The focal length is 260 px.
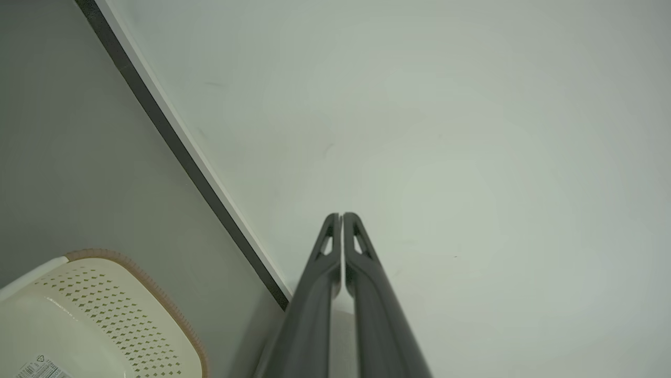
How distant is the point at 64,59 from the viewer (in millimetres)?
444

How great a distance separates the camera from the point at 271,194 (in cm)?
68.3

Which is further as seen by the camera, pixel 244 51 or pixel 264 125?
pixel 264 125

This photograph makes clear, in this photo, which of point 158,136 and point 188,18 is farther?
point 158,136

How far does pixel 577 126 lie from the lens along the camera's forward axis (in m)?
0.510

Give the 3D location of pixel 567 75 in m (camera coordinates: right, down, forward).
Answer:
(0.445, -0.237, 0.468)

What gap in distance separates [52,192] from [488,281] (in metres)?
1.021

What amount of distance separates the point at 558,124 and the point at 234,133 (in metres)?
0.707

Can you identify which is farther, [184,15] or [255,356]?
[255,356]

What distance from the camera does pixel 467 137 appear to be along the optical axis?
55.2 centimetres

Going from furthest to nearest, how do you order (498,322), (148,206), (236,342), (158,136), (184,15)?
(498,322)
(236,342)
(158,136)
(148,206)
(184,15)

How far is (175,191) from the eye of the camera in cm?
62.4

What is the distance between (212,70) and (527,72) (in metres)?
0.633

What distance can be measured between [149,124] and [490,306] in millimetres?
1103

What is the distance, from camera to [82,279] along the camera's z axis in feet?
1.092

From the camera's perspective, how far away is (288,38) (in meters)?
0.491

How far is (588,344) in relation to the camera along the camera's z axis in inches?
33.11

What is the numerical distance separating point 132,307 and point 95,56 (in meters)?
0.514

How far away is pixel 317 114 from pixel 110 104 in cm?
43.4

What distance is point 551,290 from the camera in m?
0.744

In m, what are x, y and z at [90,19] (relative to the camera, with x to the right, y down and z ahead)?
(-0.507, -0.374, 0.493)

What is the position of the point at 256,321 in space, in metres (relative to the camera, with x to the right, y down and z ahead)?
(-0.244, 0.376, 0.783)

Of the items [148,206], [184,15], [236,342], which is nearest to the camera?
[184,15]
